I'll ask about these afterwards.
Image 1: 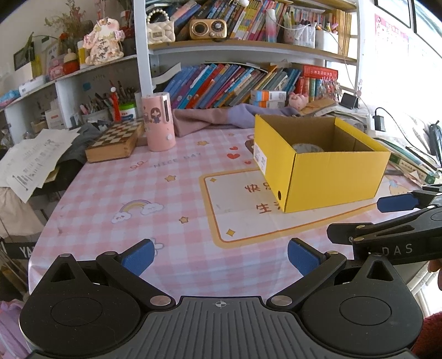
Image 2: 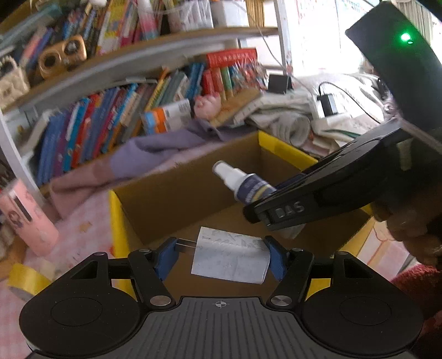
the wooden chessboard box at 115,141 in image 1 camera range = 54.7 centimeters
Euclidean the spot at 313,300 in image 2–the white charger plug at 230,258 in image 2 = 7.4 centimeters
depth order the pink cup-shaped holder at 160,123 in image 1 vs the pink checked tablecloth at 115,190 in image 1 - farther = The pink cup-shaped holder
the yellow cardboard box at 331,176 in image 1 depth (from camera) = 32.4 centimeters
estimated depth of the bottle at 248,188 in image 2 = 19.4 centimeters
